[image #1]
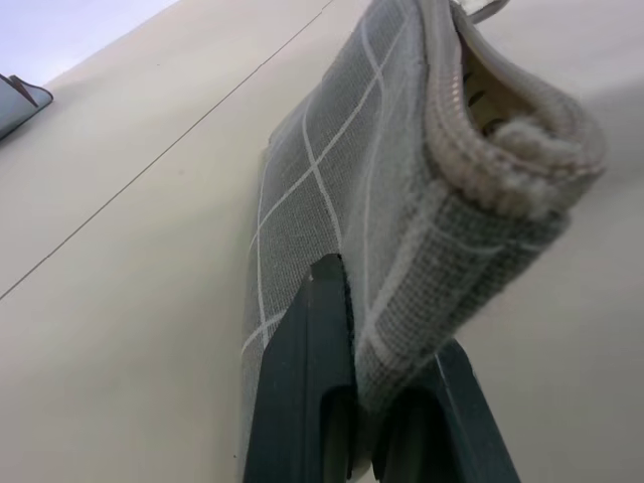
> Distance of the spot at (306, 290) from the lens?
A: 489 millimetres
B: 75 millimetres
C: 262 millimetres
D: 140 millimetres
B
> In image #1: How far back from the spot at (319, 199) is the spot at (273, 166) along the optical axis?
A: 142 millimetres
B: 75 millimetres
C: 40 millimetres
C
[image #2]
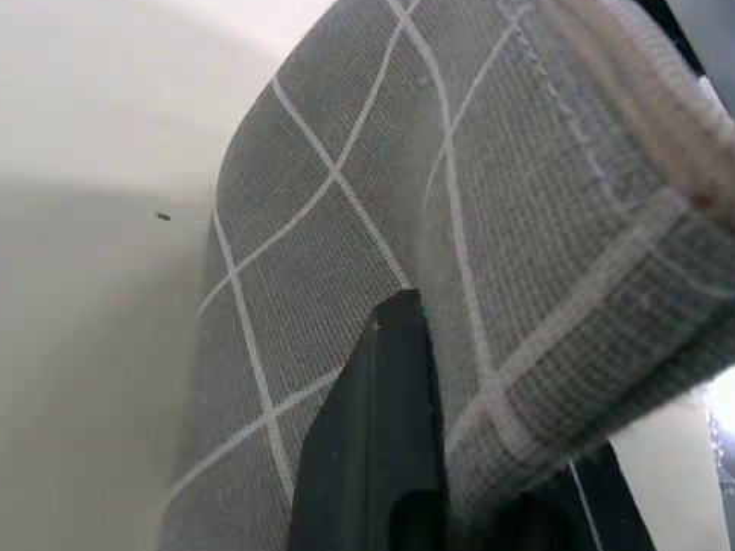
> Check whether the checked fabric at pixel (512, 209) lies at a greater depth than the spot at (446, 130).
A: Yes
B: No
B
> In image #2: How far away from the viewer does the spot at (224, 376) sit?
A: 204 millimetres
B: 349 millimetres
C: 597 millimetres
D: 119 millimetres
D
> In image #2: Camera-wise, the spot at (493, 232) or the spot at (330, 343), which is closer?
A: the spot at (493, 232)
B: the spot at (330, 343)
A
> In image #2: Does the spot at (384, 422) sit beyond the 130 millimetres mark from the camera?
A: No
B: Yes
A
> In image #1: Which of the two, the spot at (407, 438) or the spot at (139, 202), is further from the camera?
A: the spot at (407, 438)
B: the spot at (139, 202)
B
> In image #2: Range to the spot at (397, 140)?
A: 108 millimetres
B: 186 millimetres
A
